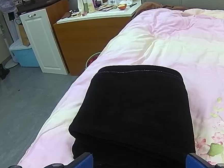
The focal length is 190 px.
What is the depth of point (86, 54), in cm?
162.0
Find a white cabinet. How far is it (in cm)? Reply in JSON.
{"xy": [42, 41], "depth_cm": 168.0}
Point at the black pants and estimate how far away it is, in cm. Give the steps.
Location: (135, 118)
Endpoints: (68, 128), (192, 121)
Span in the image = sqrt((192 - 68)^2 + (128 - 121)^2) = 124 px
True span: about 23.4 cm
Distance from the camera = focal length * true span / span in the image = 190 * 23.4 / 124 = 35.9 cm
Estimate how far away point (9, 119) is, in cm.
150.4
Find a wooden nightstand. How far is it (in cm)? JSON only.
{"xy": [86, 38], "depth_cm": 149.1}
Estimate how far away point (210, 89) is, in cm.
48.4
